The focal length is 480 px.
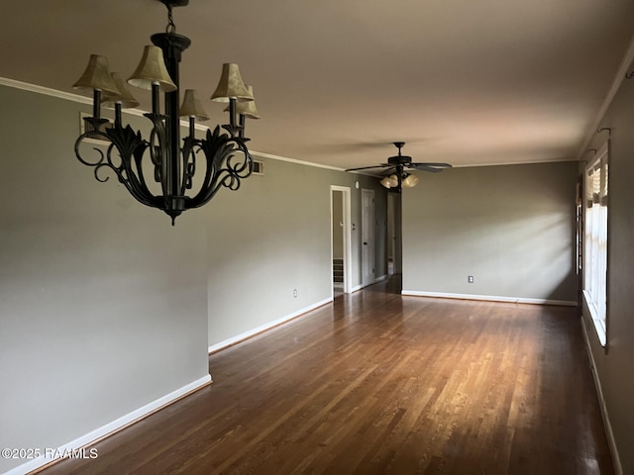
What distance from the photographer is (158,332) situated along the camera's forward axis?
3.66 m

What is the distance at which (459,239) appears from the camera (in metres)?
7.92

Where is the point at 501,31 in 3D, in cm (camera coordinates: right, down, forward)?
(79, -89, 204)

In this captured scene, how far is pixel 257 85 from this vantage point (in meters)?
2.84

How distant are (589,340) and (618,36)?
3.56 metres

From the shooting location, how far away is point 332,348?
17.0 feet

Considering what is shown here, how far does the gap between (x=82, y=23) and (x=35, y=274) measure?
1552 millimetres

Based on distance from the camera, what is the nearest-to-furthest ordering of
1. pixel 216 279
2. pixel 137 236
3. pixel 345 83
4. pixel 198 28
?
1. pixel 198 28
2. pixel 345 83
3. pixel 137 236
4. pixel 216 279

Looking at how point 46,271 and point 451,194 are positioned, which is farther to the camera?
point 451,194

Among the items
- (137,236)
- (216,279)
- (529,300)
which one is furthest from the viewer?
(529,300)

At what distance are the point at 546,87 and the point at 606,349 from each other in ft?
6.02

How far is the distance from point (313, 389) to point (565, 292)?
16.4 ft

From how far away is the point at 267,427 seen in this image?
11.0 ft

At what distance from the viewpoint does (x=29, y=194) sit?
2.76 metres

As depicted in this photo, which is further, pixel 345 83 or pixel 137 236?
pixel 137 236

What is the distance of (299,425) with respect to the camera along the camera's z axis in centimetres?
338

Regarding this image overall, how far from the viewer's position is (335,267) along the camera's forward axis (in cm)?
986

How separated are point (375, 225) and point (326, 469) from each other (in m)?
7.22

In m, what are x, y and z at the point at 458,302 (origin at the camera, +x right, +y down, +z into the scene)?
(2.28, 1.05, 7.69)

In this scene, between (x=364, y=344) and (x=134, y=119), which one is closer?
(x=134, y=119)

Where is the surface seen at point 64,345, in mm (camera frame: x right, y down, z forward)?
(-1567, 674, 2955)

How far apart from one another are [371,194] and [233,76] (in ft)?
26.5

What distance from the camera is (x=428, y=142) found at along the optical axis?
5.07 metres
